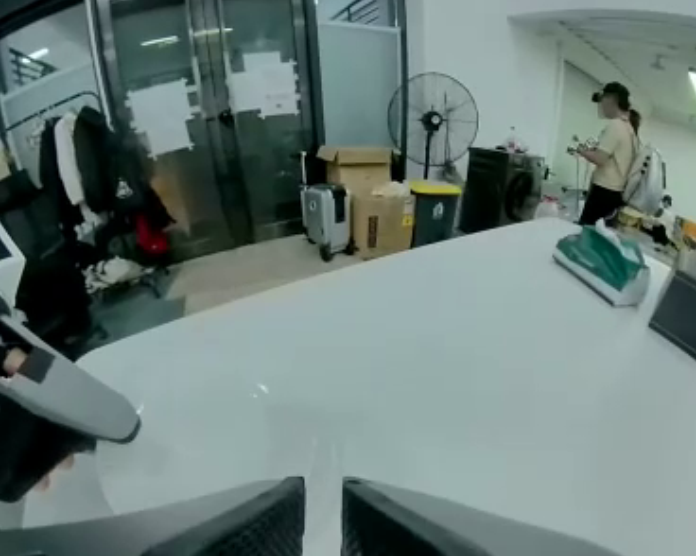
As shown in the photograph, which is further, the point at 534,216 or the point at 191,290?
the point at 534,216

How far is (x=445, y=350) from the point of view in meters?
0.284

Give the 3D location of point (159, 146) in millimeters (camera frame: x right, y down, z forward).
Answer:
(-1490, -1141, 2030)

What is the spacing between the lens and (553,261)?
1.608ft

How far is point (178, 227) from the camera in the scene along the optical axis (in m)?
2.344

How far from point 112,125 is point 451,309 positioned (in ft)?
9.020

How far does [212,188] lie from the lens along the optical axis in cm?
235.6

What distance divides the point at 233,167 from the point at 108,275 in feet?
4.445

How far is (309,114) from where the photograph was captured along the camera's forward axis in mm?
2485

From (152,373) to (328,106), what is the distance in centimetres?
284.0

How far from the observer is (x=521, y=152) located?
2547mm

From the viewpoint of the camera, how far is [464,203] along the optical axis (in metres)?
2.874

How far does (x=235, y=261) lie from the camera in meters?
2.352

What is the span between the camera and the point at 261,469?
165 millimetres

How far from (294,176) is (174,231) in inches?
46.96

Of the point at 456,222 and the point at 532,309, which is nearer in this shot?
the point at 532,309

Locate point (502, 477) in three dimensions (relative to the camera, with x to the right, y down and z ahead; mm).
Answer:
(115, 137, 160)

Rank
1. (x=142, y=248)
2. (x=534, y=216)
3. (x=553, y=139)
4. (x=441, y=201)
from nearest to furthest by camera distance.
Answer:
(x=142, y=248) → (x=441, y=201) → (x=534, y=216) → (x=553, y=139)

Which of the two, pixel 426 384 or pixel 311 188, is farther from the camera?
pixel 311 188

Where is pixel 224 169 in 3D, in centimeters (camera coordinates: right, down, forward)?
(-104.8, -97.7, 234.6)

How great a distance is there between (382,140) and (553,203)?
1.954 meters

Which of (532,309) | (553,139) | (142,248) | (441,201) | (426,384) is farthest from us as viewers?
(553,139)

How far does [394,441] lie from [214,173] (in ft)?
8.684
